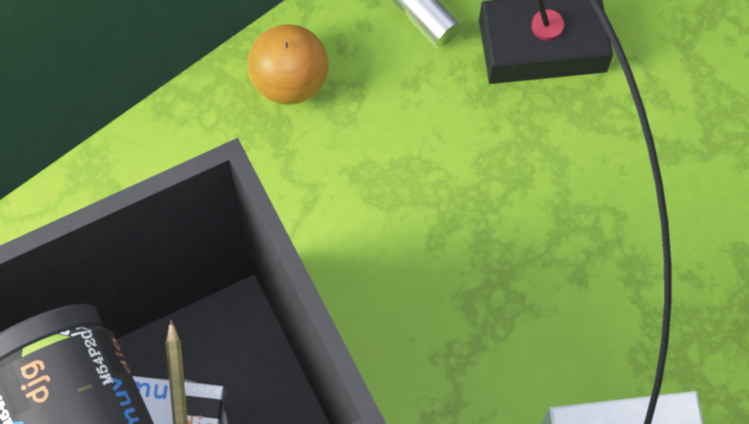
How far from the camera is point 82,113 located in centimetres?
153.3

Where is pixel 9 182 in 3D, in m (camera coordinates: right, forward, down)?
(-0.389, 1.541, -0.032)

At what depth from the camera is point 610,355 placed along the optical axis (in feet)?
3.476

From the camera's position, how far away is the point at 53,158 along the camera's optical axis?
156.7 centimetres

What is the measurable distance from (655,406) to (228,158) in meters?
0.338

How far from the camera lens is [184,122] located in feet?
3.688

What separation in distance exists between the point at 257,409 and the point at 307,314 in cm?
21.9

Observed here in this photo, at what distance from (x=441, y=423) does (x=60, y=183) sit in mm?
343

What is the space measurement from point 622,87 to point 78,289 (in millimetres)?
460

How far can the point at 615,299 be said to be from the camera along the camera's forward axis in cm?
107.5

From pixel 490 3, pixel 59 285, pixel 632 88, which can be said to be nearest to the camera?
pixel 632 88

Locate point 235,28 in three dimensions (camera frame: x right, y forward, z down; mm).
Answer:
(-156, 1621, -206)

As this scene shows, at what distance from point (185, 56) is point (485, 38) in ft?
1.805

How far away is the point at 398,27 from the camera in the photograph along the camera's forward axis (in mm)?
1156

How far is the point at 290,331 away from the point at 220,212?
0.113 metres

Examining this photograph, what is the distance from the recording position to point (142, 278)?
977 millimetres

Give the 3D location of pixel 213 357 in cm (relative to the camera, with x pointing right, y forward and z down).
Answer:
(-11.7, 105.3, 10.6)

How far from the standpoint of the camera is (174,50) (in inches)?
61.56

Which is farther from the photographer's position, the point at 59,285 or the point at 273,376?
the point at 273,376

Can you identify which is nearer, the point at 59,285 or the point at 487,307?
the point at 59,285

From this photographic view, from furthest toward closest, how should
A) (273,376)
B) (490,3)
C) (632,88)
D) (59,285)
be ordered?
(490,3) → (273,376) → (59,285) → (632,88)

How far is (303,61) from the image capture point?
1084mm

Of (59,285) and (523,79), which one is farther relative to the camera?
(523,79)
